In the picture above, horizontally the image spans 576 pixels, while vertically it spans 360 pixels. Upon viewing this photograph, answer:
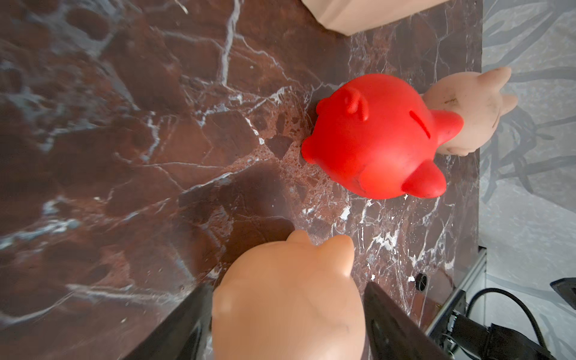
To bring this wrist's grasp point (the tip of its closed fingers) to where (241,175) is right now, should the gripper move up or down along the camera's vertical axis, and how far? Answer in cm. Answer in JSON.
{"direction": "up", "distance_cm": 5.4}

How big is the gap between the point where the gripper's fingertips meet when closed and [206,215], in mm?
105

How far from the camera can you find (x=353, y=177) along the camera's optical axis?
6.99 inches

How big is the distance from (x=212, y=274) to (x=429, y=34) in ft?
1.614

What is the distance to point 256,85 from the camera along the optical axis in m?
0.188

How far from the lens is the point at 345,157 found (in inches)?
6.66

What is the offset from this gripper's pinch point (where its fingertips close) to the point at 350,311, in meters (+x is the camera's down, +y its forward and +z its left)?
(0.026, 0.029, -0.039)

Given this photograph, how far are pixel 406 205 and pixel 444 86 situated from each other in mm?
184

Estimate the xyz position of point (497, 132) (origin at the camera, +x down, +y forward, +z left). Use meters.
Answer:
(-0.128, 0.586, -0.614)

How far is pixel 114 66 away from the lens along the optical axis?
133mm

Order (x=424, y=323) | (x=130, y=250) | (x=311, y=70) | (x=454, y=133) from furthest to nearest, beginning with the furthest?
(x=424, y=323) → (x=311, y=70) → (x=454, y=133) → (x=130, y=250)

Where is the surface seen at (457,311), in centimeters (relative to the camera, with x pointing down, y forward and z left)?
(31.5, 51.3, -43.6)

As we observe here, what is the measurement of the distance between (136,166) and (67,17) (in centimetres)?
8.9

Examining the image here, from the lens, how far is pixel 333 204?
0.256 metres

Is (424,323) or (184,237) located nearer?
(184,237)

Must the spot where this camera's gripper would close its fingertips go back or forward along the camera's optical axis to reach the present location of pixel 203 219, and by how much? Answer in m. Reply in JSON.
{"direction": "forward", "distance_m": 0.075}

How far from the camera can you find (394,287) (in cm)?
35.5

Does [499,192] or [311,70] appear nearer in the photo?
[311,70]

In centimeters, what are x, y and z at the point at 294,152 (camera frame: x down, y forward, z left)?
(-2.7, 21.8, -0.8)

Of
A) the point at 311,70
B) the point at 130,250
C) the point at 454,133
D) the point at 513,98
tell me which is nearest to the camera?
the point at 130,250

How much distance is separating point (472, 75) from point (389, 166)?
251mm

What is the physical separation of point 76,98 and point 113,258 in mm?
100

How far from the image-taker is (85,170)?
129 millimetres

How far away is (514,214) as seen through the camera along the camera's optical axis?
594mm

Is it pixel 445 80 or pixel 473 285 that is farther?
pixel 473 285

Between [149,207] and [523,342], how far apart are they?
67.7 centimetres

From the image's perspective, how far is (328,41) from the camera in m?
0.233
